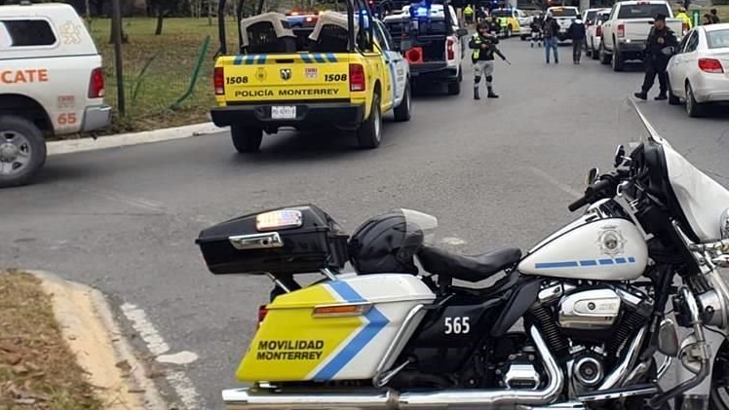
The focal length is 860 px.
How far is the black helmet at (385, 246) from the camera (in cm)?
389.5
